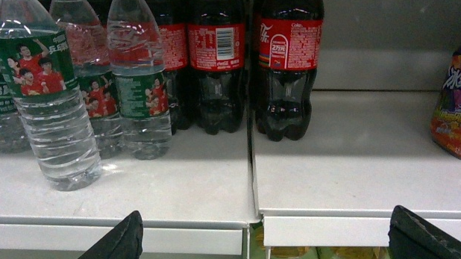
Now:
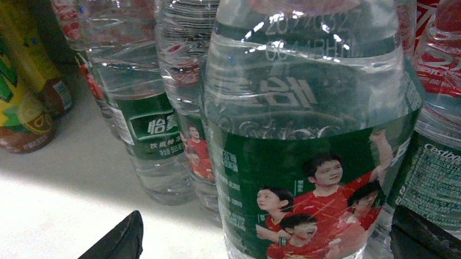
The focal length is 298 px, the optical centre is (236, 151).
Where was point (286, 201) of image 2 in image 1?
[17, 62]
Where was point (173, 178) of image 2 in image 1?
[12, 130]
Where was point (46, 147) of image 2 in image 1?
out of view
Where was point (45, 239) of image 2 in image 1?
out of view
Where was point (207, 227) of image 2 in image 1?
[37, 157]
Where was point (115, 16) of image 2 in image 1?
out of view
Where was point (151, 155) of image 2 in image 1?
out of view
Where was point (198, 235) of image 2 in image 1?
[29, 161]
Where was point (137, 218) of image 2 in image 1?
on the gripper
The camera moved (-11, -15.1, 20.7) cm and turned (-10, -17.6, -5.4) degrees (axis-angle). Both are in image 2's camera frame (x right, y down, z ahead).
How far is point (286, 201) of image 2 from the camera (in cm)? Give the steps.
Same point in image 1: (17, 62)
Lens distortion: small
With the camera's turn undone = (17, 62) rotated by (10, 17.6, 5.4) degrees = (136, 5)
Disparity in y = 5 - 201 = -196 px
Pixels from centre = 5 - 151 = -146 px
Depth = (focal length * move down - pixels from centre * move ahead) / disparity = (298 * (-15.1) - (-146) * 20.7) / (-196) = (-4499.8 - (-3022.2)) / (-196) = -1477.6 / (-196) = 7.5 cm
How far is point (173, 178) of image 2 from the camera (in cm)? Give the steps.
Same point in image 1: (12, 130)
Lens distortion: small
With the camera's turn undone = (12, 130) rotated by (10, 17.6, 5.4) degrees = (132, 69)
Disparity in y = 69 - 178 = -109 px
Pixels from centre = 69 - 151 = -82 px
Depth = (focal length * move down - pixels from centre * move ahead) / disparity = (298 * (-15.1) - (-82) * 20.7) / (-109) = (-4499.8 - (-1697.4)) / (-109) = -2802.4 / (-109) = 25.7 cm
